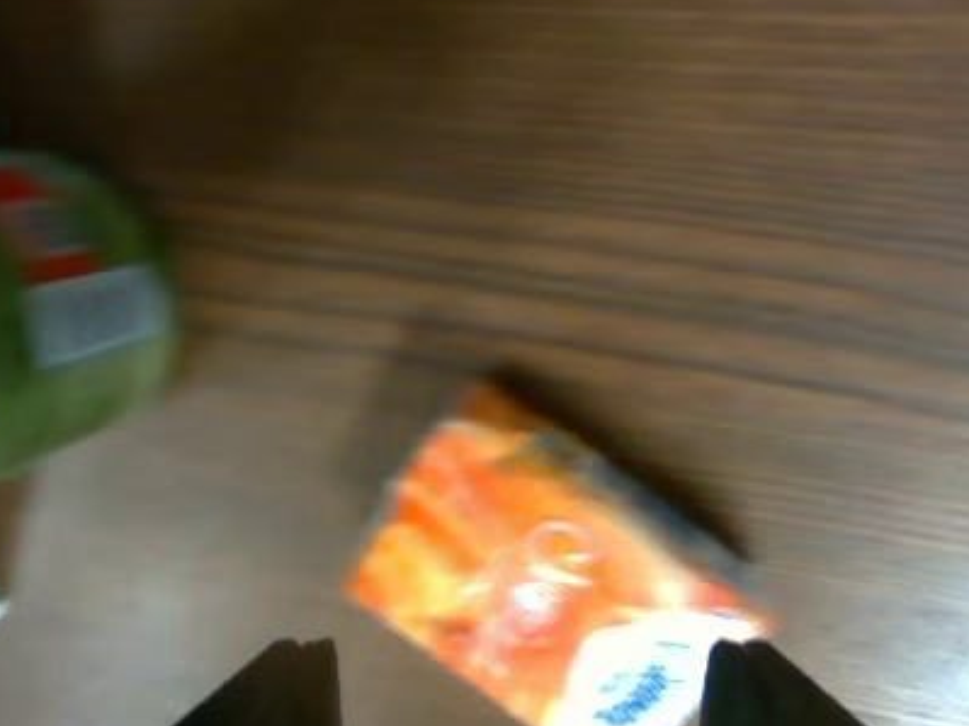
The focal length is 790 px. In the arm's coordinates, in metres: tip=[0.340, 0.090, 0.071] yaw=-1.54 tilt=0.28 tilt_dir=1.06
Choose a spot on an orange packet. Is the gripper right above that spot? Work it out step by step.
Orange packet: at (545, 576)
Spot straight below the gripper: (587, 483)
Offset right in the picture: about -0.007 m
Offset up in the picture: about -0.018 m
Picture right, in the arm's axes = (cos(yaw), sin(yaw)) = (cos(-1.54), sin(-1.54)) = (0.031, -1.000)
Picture up, in the arm's axes = (-sin(yaw), cos(yaw)) = (1.000, 0.031)
Move = offset right * picture right + offset up * picture up = -0.007 * (0.031, -1.000) + (-0.018) * (1.000, 0.031) = (-0.018, 0.006) m
New position = tip + move = (0.340, 0.090) + (-0.018, 0.006) = (0.322, 0.096) m
Distance to move = sqrt((-0.018)^2 + 0.006^2) = 0.019 m
Lined up (within 0.02 m)? 0.019 < 0.02, so yes
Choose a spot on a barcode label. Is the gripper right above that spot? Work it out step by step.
Barcode label: at (103, 312)
Spot straight below the gripper: (587, 483)
Offset right in the picture: about -0.098 m
Offset up in the picture: about 0.031 m
Picture right, in the arm's axes = (cos(yaw), sin(yaw)) = (cos(-1.54), sin(-1.54)) = (0.031, -1.000)
Picture up, in the arm's axes = (-sin(yaw), cos(yaw)) = (1.000, 0.031)
Move = offset right * picture right + offset up * picture up = -0.098 * (0.031, -1.000) + 0.031 * (1.000, 0.031) = (0.028, 0.099) m
New position = tip + move = (0.340, 0.090) + (0.028, 0.099) = (0.368, 0.189) m
Distance to move = sqrt(0.028^2 + 0.099^2) = 0.103 m
Lined up (within 0.02 m)? 0.103 >= 0.02, so no
